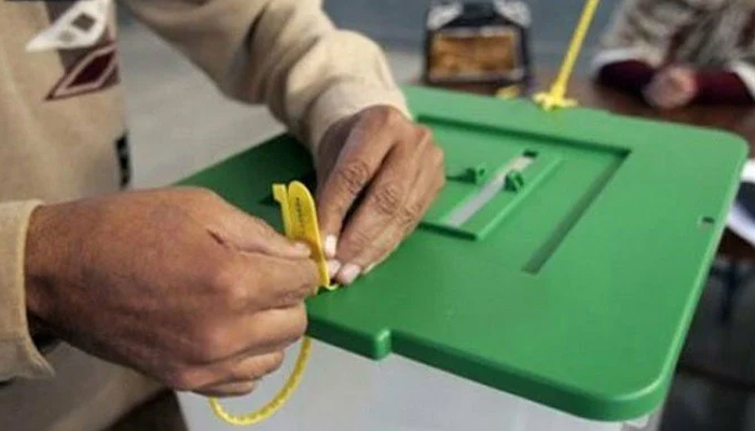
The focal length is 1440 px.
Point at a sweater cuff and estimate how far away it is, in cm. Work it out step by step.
Pixel: (348, 106)
Endpoints: (307, 121), (397, 87)
Size in pixels = sqrt((397 - 307)^2 + (121 - 87)^2) = 96 px
True size: about 7.7 cm
Depth = focal length * true size / size in pixels = 1440 * 7.7 / 96 = 115.5 cm
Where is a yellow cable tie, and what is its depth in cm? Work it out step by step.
Pixel: (309, 235)
Endpoints: (261, 420), (309, 192)
Size in pixels = sqrt((309 - 261)^2 + (420 - 192)^2) = 233 px
True size: about 14.9 cm
Depth = focal length * true size / size in pixels = 1440 * 14.9 / 233 = 92.1 cm
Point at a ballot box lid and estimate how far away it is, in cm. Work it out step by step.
Pixel: (531, 251)
Endpoints: (181, 182), (712, 255)
Size in pixels = sqrt((712 - 181)^2 + (255 - 182)^2) = 536 px
True size: about 36.1 cm
Depth = focal length * true size / size in pixels = 1440 * 36.1 / 536 = 97.0 cm
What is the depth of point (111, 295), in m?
0.83
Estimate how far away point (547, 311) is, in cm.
89.4
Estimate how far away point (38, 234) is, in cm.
84.4
